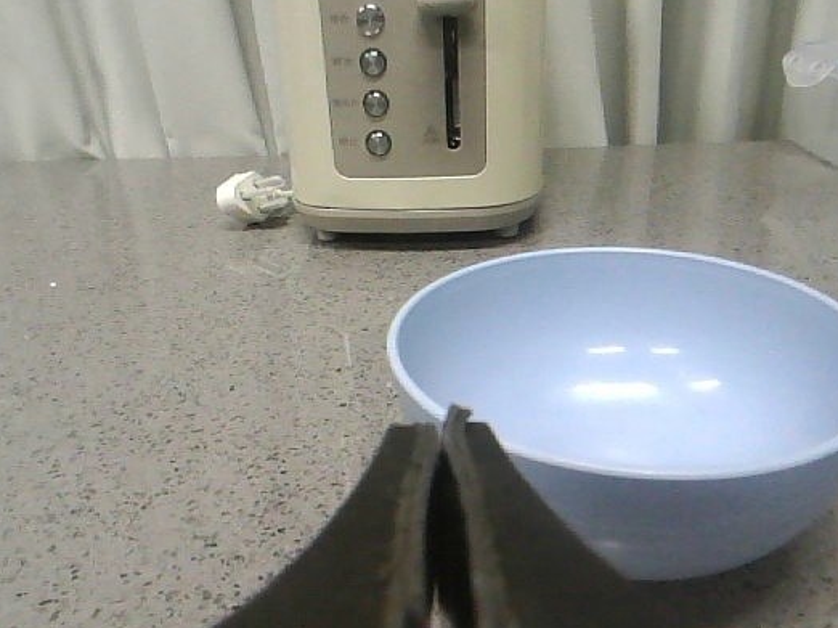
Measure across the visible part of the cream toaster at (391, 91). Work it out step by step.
Real size ≈ 13.9 cm
Edges: (284, 91), (541, 91)
Size in pixels = 541 - 284 = 257 px
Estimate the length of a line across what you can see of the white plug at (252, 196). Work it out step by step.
Real size ≈ 3.3 cm
Edges: (249, 171), (257, 223)
Size in pixels = √((257 - 249)² + (223 - 171)²) = 53 px
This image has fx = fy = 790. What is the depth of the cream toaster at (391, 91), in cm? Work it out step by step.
Distance = focal length · real size / size in pixels = 790 · 13.9 / 257 = 42.7 cm
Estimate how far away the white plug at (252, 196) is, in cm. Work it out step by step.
Distance = focal length · real size / size in pixels = 790 · 3.3 / 53 = 49.2 cm
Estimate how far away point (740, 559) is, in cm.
18.5
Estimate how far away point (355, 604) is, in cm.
7.0
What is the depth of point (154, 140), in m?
0.691
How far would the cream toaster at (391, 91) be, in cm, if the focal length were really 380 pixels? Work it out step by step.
Distance = focal length · real size / size in pixels = 380 · 13.9 / 257 = 20.6 cm
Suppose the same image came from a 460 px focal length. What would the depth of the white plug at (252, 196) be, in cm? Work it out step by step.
Distance = focal length · real size / size in pixels = 460 · 3.3 / 53 = 28.6 cm
